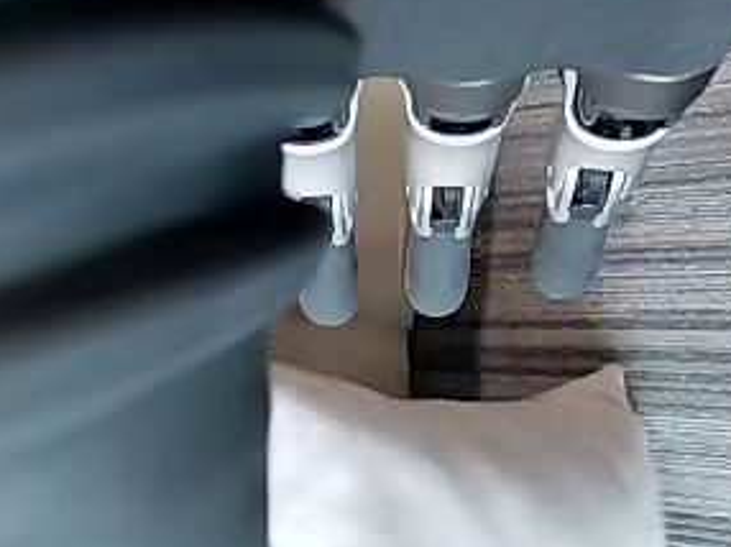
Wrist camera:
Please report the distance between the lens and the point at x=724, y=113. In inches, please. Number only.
22.7
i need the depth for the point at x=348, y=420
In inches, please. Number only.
14.6
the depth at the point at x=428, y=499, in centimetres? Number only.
36.3
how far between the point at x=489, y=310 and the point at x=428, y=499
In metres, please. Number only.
0.307
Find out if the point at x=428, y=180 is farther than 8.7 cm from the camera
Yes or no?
yes
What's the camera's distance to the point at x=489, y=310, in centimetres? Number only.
65.1
